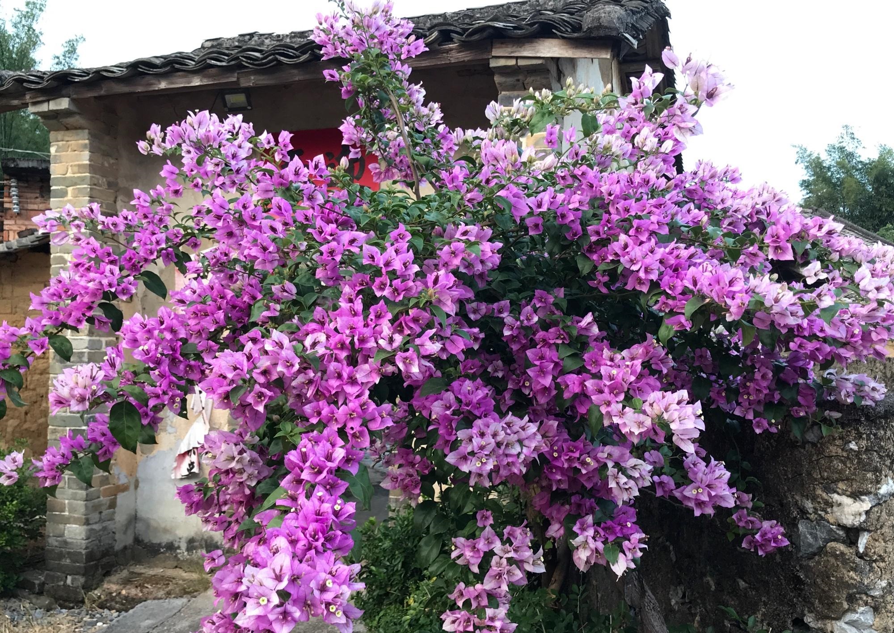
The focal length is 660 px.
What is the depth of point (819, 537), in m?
2.318
